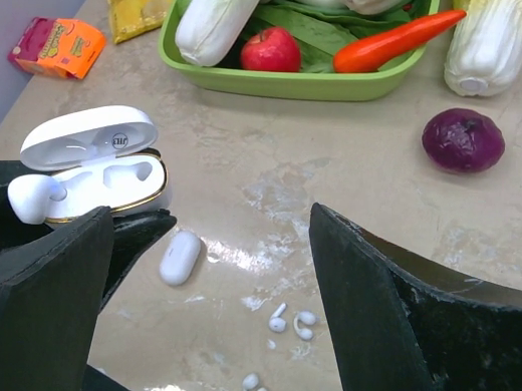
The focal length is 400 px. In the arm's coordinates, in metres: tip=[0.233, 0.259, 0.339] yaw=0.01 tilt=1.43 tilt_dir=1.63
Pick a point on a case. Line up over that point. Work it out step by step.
Case: pixel (106, 182)
Where the gripper would land: (306, 335)
Error right in the image ≈ -0.040 m
Error up in the image ≈ 0.014 m
Image right, in the arm's axes = (cos(yaw), sin(yaw)) = (cos(0.01), sin(0.01)) = (1.000, 0.010)
Image up, in the arm's axes = (-sin(yaw), cos(yaw)) = (-0.010, 1.000)
Move = error right * image right + error up * image up = -0.040 * (1.000, 0.010) + 0.014 * (-0.010, 1.000) = (-0.040, 0.014) m
Goal = tip + move = (0.233, 0.259) + (-0.040, 0.014) = (0.193, 0.273) m
Length of the move = sqrt((-0.040)^2 + 0.014^2) = 0.042 m
Already lined up (within 0.02 m)? 0.042 >= 0.02, so no
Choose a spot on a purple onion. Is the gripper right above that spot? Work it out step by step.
Purple onion: pixel (463, 139)
Where the gripper would land: (306, 335)
Error right in the image ≈ 0.186 m
Error up in the image ≈ 0.171 m
Image right, in the arm's axes = (cos(yaw), sin(yaw)) = (cos(0.01), sin(0.01)) = (1.000, 0.010)
Image up, in the arm's axes = (-sin(yaw), cos(yaw)) = (-0.010, 1.000)
Move = error right * image right + error up * image up = 0.186 * (1.000, 0.010) + 0.171 * (-0.010, 1.000) = (0.184, 0.173) m
Goal = tip + move = (0.233, 0.259) + (0.184, 0.173) = (0.417, 0.432) m
Length of the move = sqrt(0.184^2 + 0.173^2) = 0.253 m
Lined up (within 0.02 m)? 0.253 >= 0.02, so no
